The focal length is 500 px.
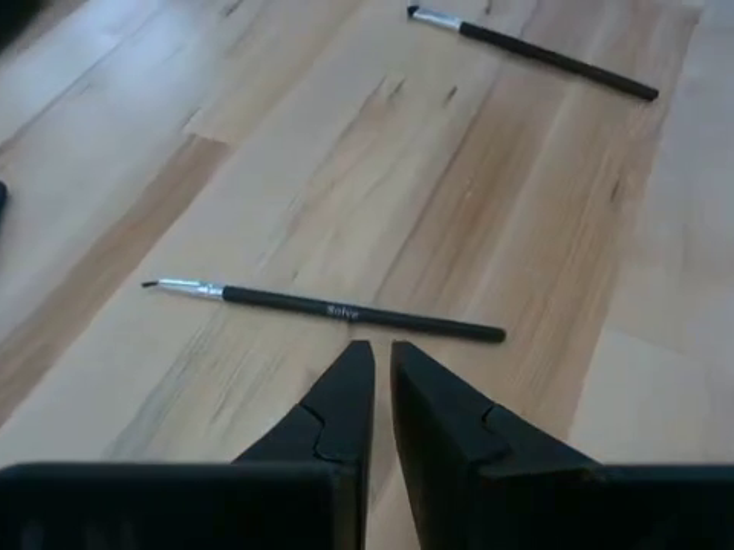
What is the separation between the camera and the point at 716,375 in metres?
0.161

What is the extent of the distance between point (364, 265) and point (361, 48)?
0.485 ft

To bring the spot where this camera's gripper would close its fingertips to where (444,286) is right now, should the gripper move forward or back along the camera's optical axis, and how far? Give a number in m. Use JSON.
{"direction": "forward", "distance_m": 0.077}

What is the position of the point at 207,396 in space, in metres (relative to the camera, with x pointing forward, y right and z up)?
(0.169, -0.056, -0.042)

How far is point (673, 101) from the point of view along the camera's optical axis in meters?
0.232

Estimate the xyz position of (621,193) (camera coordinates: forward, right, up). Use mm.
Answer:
(205, 102, 33)

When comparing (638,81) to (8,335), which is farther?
(638,81)

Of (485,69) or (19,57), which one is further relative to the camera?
(19,57)

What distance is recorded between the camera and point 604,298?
7.07 inches

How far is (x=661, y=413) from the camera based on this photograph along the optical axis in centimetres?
15.6

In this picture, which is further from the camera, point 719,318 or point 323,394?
point 719,318

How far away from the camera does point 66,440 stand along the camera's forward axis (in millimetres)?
163

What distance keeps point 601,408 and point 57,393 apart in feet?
0.614

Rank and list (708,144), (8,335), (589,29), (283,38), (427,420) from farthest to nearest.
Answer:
1. (283,38)
2. (589,29)
3. (708,144)
4. (8,335)
5. (427,420)

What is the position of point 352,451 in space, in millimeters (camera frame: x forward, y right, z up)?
(61, -2, -22)

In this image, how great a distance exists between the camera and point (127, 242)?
0.211 meters

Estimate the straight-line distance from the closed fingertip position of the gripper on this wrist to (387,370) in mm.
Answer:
62

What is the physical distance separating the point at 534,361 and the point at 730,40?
0.679ft

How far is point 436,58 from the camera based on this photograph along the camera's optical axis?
0.266 meters

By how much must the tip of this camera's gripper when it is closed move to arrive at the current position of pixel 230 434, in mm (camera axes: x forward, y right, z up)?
(51, -49, -33)

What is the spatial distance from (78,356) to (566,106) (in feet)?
0.777

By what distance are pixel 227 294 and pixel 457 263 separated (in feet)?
0.294

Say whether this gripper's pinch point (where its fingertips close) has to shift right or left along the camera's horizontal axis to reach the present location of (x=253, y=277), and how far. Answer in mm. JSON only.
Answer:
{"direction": "left", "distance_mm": 49}

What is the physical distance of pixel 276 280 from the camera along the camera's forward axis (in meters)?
0.194

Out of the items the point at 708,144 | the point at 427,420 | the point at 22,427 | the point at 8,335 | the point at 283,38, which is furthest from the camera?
the point at 283,38

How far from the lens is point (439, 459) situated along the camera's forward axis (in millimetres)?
71

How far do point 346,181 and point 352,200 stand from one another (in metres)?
0.012
